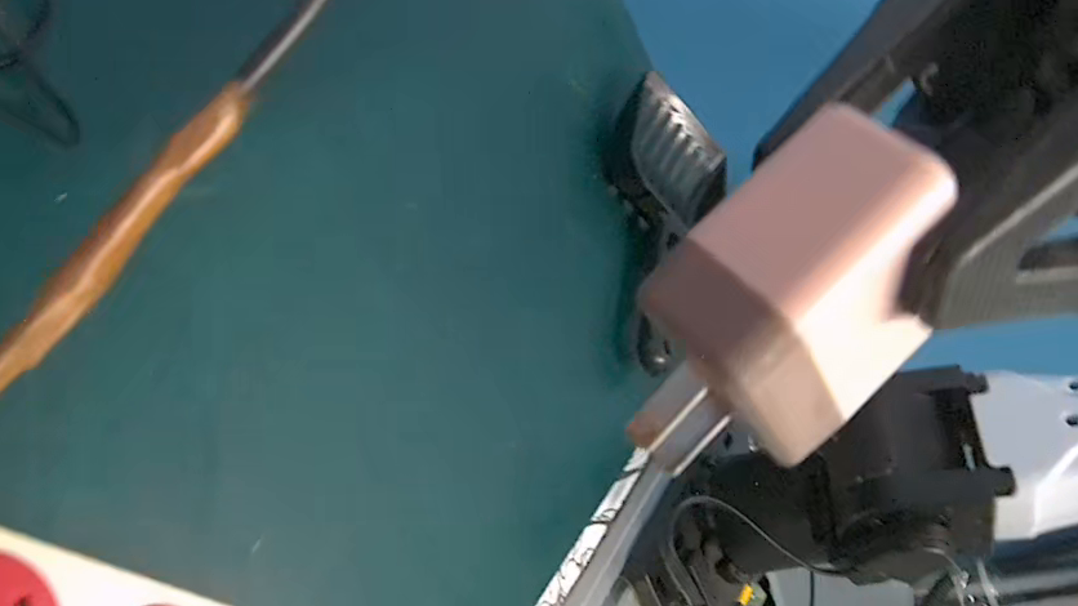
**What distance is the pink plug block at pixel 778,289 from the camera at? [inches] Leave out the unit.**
4.8

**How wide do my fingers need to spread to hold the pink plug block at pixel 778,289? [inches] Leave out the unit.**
1.7

